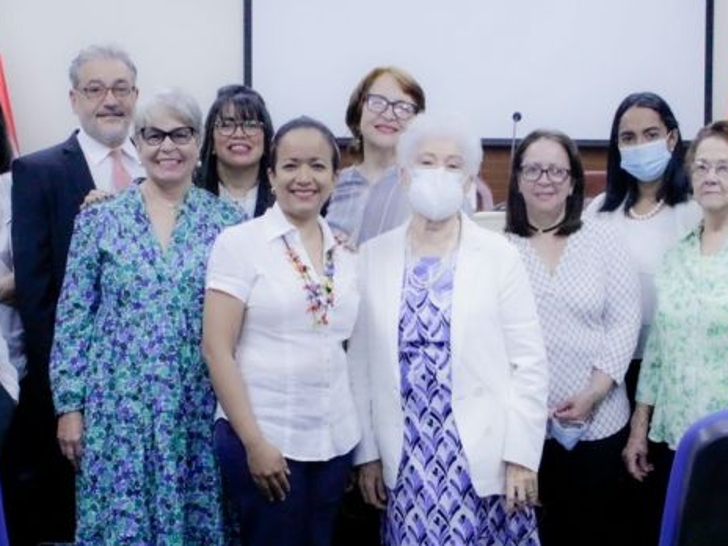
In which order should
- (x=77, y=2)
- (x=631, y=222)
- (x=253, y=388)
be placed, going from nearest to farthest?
(x=253, y=388), (x=631, y=222), (x=77, y=2)

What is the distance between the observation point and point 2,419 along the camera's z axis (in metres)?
2.59

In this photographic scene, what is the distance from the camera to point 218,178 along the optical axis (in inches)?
115

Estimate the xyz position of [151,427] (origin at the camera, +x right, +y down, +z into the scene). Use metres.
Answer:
(-0.52, 0.37, 2.57)

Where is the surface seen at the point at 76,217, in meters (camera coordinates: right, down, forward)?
(-0.77, -0.15, 2.84)

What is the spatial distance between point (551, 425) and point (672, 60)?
2.99m

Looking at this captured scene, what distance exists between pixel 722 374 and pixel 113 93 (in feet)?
6.05

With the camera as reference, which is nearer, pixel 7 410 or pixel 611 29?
pixel 7 410

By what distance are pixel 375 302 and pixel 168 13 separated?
3057mm

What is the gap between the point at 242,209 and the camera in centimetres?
281

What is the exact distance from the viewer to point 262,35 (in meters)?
5.18

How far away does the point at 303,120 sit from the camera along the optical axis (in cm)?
261

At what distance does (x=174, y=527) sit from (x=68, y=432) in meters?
0.35

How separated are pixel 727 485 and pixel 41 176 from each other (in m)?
1.98

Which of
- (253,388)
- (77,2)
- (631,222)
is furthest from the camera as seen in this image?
(77,2)

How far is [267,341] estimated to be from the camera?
251 centimetres

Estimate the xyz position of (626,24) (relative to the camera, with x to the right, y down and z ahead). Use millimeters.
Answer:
(1282, -1216, 5277)

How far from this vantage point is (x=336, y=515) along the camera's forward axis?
108 inches

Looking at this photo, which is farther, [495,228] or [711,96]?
[711,96]

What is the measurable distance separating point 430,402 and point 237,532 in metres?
0.60

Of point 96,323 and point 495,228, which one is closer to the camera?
point 96,323

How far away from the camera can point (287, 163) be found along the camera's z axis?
2.53m

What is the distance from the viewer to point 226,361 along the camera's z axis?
246 centimetres
